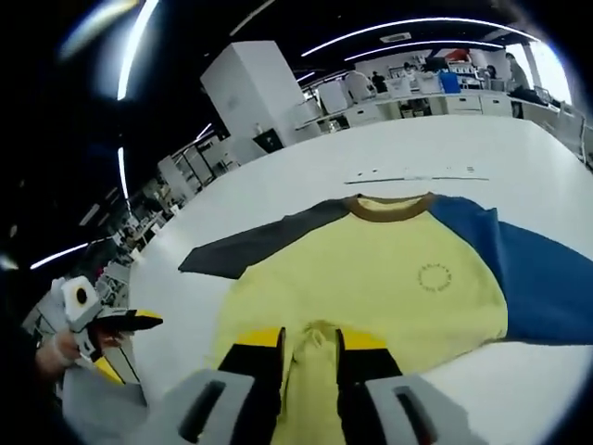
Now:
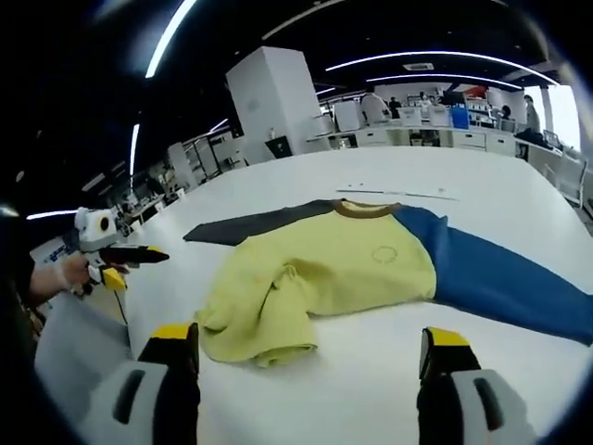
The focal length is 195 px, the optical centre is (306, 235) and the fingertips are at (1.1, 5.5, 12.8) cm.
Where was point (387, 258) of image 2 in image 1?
[440, 283]
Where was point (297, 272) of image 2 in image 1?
[324, 334]
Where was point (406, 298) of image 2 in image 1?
[473, 345]
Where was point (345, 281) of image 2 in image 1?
[391, 332]
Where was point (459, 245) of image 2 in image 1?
[515, 248]
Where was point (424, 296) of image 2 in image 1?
[495, 337]
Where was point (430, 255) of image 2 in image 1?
[492, 270]
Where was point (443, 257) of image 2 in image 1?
[506, 271]
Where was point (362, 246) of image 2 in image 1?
[401, 266]
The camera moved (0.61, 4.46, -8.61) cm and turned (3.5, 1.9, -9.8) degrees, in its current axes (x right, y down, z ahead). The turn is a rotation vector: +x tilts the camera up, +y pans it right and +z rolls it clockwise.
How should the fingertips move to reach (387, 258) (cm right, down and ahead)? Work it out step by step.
Same point in image 1: (440, 283)
Lens distortion: too large to triangulate
Estimated depth ≈ 23.1 cm
Right of the camera ≈ 10.3 cm
Down from the camera ≈ 2.9 cm
Offset = (right, down, depth) - fingertips = (10.3, 2.9, 23.1) - (1.1, 5.5, 12.8) = (9.2, -2.6, 10.3) cm
Between the fingers? no
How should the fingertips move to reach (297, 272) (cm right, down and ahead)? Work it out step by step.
Same point in image 1: (324, 334)
Lens distortion: too large to triangulate
Estimated depth ≈ 21.9 cm
Right of the camera = (x - centre x) * depth / focal length = (297 - 306) * 21.9 / 195 = -1.0 cm
Down from the camera = (y - centre y) * depth / focal length = (272 - 235) * 21.9 / 195 = 4.2 cm
Offset = (right, down, depth) - fingertips = (-1.0, 4.2, 21.9) - (1.1, 5.5, 12.8) = (-2.1, -1.3, 9.1) cm
Between the fingers? no
